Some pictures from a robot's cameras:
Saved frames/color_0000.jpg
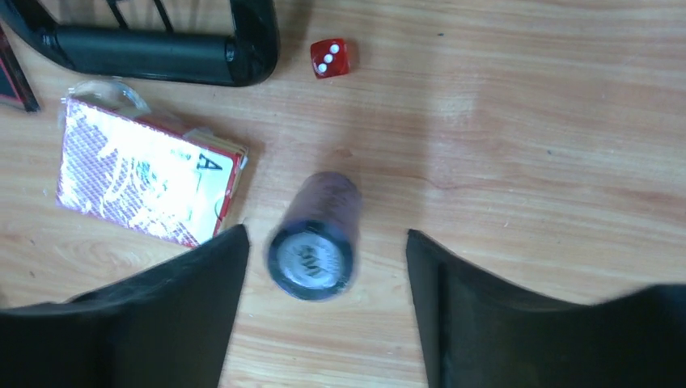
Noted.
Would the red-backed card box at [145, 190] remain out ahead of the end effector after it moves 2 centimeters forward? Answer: yep
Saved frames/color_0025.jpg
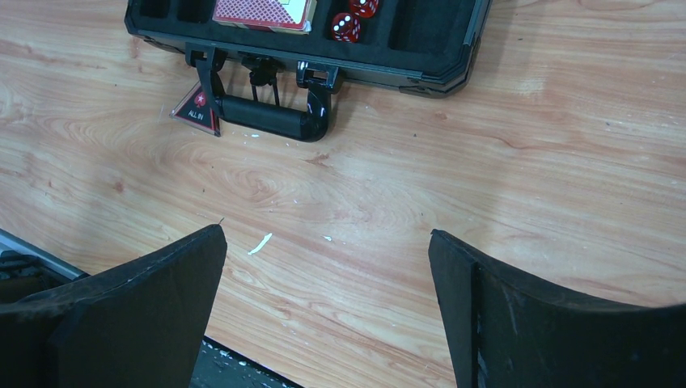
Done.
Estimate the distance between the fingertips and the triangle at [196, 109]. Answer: 27.8 centimeters
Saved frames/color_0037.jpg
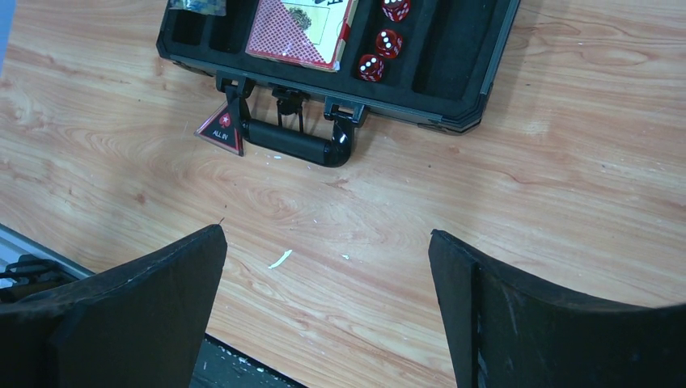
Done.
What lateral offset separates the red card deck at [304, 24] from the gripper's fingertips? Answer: 2.5 centimeters left
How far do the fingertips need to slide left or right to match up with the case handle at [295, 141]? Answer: 3.6 centimeters left
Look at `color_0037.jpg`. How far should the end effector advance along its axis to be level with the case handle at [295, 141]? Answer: 16.7 centimeters
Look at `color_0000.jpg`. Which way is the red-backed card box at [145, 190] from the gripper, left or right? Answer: left
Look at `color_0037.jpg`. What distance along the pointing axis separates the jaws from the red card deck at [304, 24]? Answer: 21.4 centimeters
